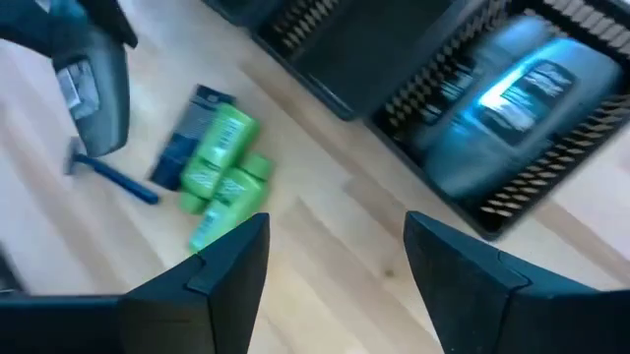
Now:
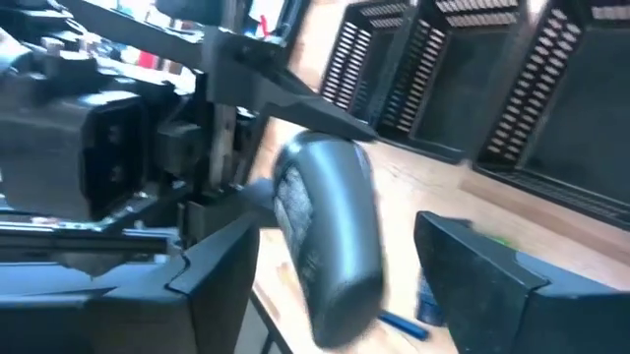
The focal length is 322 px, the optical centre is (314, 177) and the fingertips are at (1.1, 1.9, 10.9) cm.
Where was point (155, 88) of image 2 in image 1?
out of view
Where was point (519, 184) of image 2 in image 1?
[290, 69]
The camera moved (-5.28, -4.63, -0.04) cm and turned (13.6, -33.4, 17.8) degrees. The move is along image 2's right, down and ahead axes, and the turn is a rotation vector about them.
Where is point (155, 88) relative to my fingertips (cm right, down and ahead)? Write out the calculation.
In image 1: out of view, so can't triangulate
Estimated depth ≈ 14.7 cm
Right of the camera = (x - centre x) × depth / focal length = (155 - 314) × 14.7 / 322 = -7.3 cm
Down from the camera = (y - centre y) × depth / focal length = (88 - 177) × 14.7 / 322 = -4.1 cm
From the fingertips = (right, down, depth) - fingertips = (-7.3, -4.1, 14.7) - (1.1, 1.9, 10.9) = (-8.4, -6.0, 3.8) cm
Between the fingers? no
